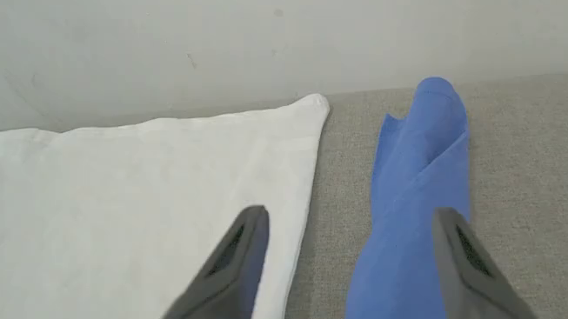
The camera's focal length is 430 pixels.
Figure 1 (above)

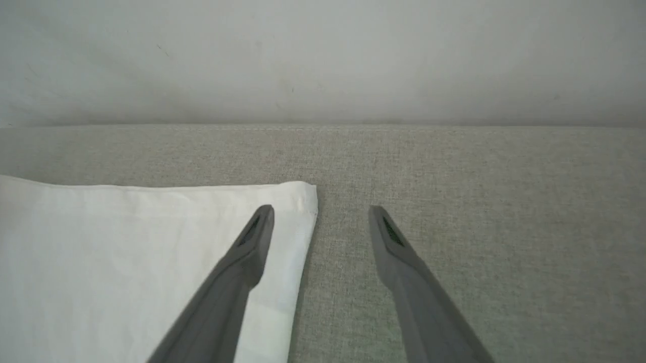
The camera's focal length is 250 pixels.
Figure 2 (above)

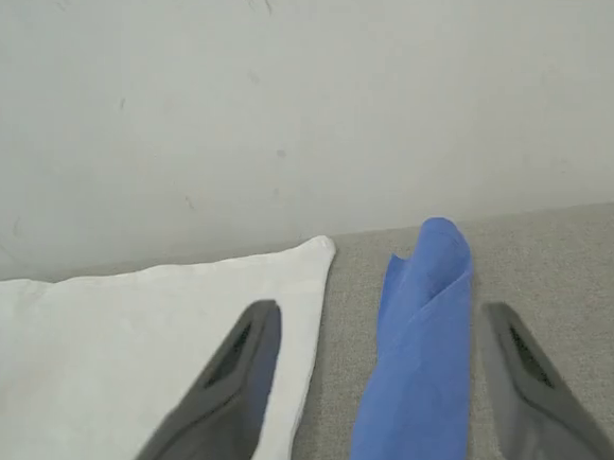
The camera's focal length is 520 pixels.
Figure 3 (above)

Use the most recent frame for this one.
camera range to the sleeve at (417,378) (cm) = 28
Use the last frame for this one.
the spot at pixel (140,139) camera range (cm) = 62
